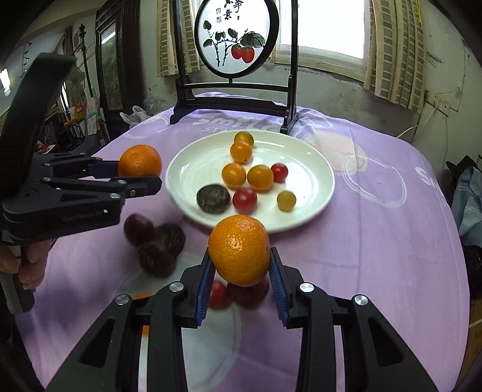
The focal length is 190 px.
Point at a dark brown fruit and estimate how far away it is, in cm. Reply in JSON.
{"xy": [213, 197], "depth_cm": 23.1}
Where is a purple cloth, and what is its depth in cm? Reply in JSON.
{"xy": [384, 240], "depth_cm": 20.0}
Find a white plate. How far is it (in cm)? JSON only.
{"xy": [198, 165], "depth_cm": 31.8}
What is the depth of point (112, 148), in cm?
39.9
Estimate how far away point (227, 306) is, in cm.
16.5
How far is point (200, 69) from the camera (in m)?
0.979
